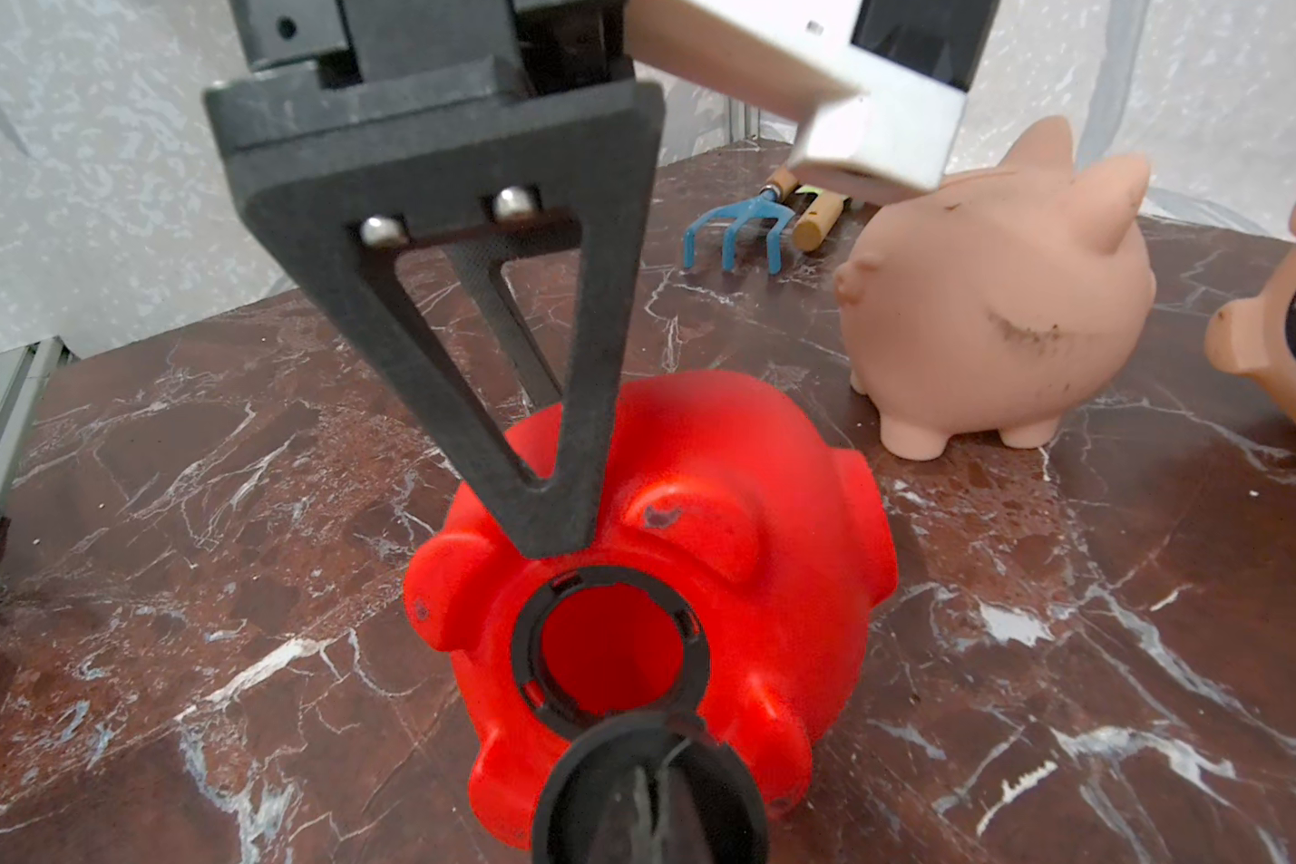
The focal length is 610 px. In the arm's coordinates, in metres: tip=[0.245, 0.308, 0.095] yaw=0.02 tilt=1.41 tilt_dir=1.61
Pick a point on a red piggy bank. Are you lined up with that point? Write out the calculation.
Red piggy bank: at (707, 613)
Where the gripper would land if lowered vertically: (647, 795)
Gap right in the picture ~ 0.012 m
Gap up in the picture ~ 0.037 m
Picture right, in the arm's axes = (cos(yaw), sin(yaw)) = (cos(0.02), sin(0.02)) = (1.000, 0.020)
Picture up, in the arm's axes = (-sin(yaw), cos(yaw)) = (-0.020, 1.000)
Move = gap right * picture right + gap up * picture up = 0.012 * (1.000, 0.020) + 0.037 * (-0.020, 1.000) = (0.011, 0.037) m
Goal = tip + move = (0.245, 0.308) + (0.011, 0.037) = (0.256, 0.345) m
Distance to move = sqrt(0.011**2 + 0.037**2) = 0.039 m
Lined up (within 0.02 m)? 0.039 >= 0.02, so no
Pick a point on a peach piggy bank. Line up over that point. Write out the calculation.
Peach piggy bank: at (992, 285)
Where the gripper would land if lowered vertically: (647, 795)
Gap right in the picture ~ 0.125 m
Gap up in the picture ~ 0.167 m
Picture right, in the arm's axes = (cos(yaw), sin(yaw)) = (cos(0.02), sin(0.02)) = (1.000, 0.020)
Picture up, in the arm's axes = (-sin(yaw), cos(yaw)) = (-0.020, 1.000)
Move = gap right * picture right + gap up * picture up = 0.125 * (1.000, 0.020) + 0.167 * (-0.020, 1.000) = (0.122, 0.170) m
Goal = tip + move = (0.245, 0.308) + (0.122, 0.170) = (0.367, 0.478) m
Distance to move = sqrt(0.122**2 + 0.170**2) = 0.209 m
Lined up to begin with (within 0.02 m)? 0.209 >= 0.02, so no
